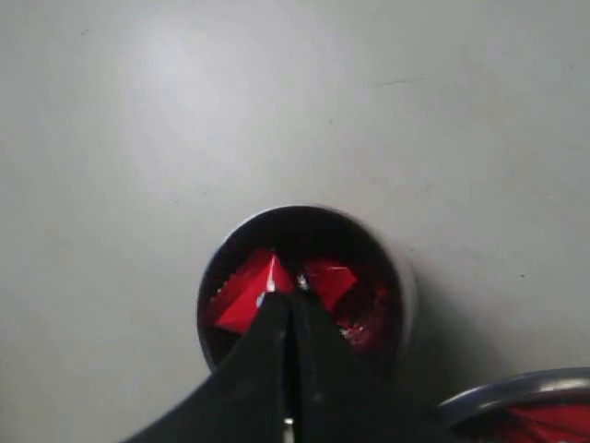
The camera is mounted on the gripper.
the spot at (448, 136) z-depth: 214 millimetres
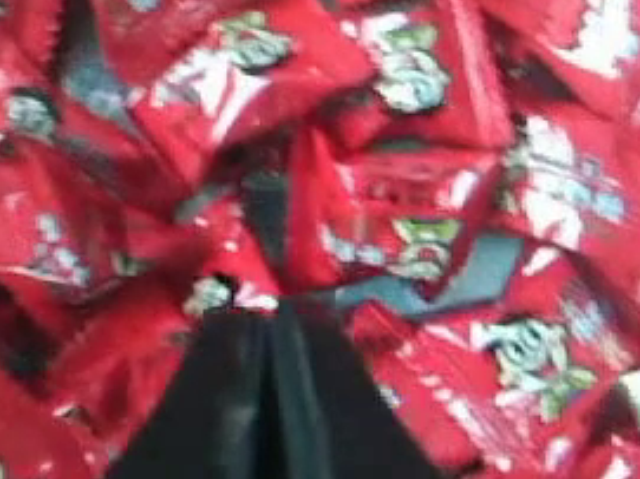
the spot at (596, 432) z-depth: 192 millimetres
